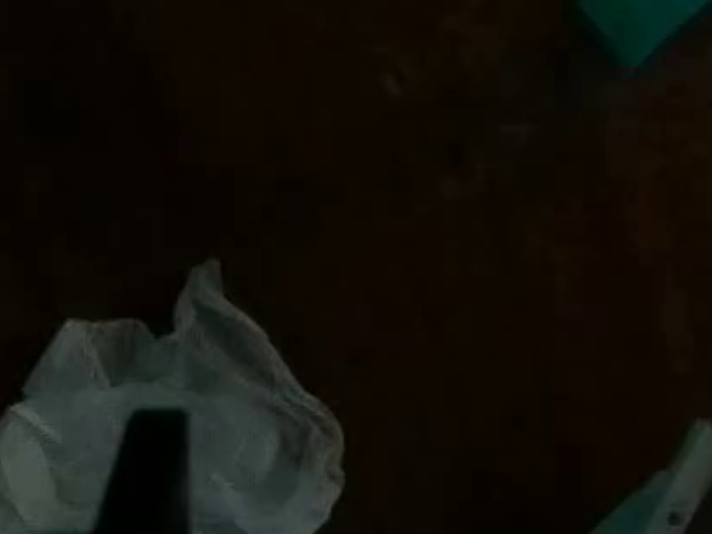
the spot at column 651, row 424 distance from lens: 19.8 inches
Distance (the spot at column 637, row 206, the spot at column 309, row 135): 5.1 inches
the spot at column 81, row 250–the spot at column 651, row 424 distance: 9.0 inches
